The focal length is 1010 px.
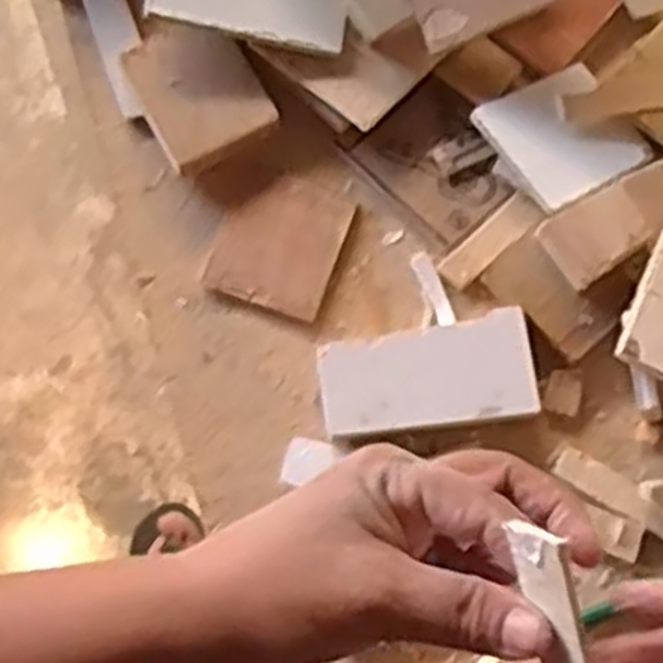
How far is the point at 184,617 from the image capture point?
323 mm

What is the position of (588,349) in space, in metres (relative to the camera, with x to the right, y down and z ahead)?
(0.126, 0.009, 0.498)

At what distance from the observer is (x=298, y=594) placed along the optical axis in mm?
315

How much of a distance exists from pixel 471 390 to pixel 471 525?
16.3 cm

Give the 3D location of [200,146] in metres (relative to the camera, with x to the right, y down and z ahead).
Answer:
(-0.068, -0.095, 0.521)

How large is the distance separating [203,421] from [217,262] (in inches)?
3.23

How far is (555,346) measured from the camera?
1.635 ft

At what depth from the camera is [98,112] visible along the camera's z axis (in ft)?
1.804

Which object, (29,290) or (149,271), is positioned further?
(29,290)

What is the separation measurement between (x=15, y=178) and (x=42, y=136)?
7.3cm

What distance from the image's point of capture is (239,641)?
321mm

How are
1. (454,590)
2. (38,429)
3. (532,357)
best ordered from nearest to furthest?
(454,590), (532,357), (38,429)

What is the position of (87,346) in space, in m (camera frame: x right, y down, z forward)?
(-0.334, 0.021, 1.377)

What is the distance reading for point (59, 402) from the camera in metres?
1.344

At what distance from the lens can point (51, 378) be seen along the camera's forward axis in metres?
1.356

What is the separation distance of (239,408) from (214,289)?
62 mm

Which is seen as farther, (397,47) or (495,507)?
(397,47)

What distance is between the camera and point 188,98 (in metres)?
0.528

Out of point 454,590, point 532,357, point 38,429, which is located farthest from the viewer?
point 38,429

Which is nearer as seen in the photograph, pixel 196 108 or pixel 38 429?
pixel 196 108

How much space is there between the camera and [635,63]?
543 mm

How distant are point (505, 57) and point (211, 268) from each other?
0.640 feet

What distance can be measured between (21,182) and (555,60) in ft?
3.482
